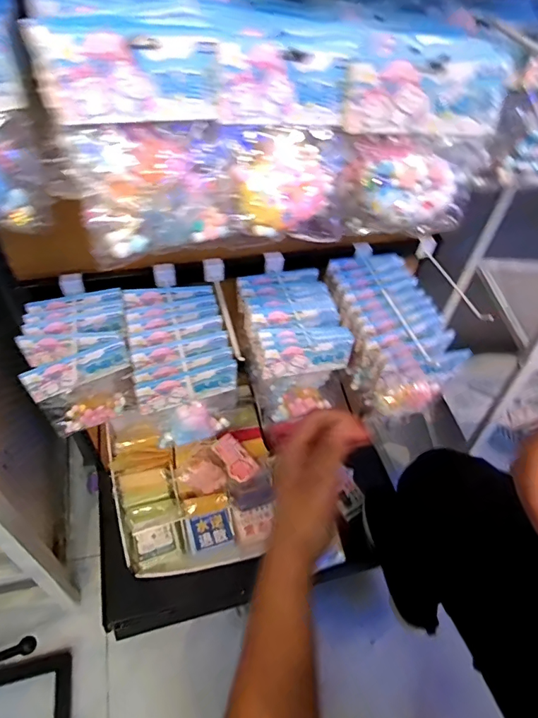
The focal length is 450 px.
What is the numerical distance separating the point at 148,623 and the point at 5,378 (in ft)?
1.770

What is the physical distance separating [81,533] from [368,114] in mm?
1025

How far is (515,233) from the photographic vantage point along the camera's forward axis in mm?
1212

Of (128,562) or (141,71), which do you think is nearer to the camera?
(141,71)

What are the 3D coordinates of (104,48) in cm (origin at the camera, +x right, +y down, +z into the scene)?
(-11.4, -21.4, 31.0)

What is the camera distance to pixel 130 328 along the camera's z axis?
1.995ft

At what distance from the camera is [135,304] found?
64.7 cm

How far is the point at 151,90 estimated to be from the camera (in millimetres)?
335

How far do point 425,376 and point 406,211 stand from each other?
0.942ft

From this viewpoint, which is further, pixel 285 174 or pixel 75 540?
pixel 75 540

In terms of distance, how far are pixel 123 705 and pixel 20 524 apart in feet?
1.486

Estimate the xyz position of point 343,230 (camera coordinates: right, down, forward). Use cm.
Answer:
(7.4, -12.9, 45.0)

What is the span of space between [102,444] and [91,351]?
1.318 ft

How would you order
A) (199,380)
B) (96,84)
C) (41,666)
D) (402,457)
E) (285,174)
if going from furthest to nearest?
1. (402,457)
2. (41,666)
3. (199,380)
4. (285,174)
5. (96,84)

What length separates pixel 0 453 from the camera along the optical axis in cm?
73.8

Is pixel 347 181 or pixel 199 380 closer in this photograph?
pixel 347 181

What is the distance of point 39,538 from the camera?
0.795 metres

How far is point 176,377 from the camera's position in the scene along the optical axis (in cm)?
55.8

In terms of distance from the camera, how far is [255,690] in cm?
34.1

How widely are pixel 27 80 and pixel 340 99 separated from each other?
25.5 cm

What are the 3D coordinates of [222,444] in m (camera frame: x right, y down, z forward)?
(-0.091, 0.167, 0.876)

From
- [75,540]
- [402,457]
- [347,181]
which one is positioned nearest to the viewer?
[347,181]

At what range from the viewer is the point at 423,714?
0.887 meters
